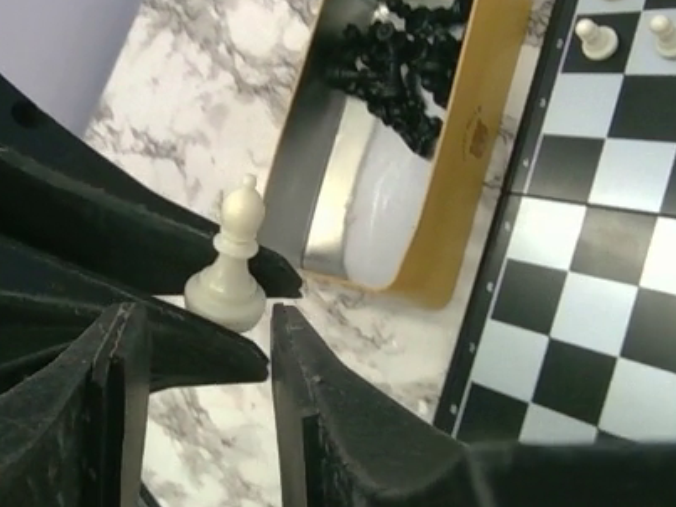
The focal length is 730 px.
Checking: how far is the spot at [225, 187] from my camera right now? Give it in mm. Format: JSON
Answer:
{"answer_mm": 555}
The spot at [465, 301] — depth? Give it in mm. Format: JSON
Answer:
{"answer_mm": 405}
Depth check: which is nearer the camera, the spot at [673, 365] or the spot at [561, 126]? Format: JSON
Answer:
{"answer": "spot at [673, 365]"}
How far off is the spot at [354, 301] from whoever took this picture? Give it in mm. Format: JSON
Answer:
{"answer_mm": 453}
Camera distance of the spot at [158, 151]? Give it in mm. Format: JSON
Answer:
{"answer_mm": 626}
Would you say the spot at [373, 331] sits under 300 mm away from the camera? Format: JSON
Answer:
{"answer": false}
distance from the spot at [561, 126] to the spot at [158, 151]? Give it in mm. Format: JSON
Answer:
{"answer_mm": 368}
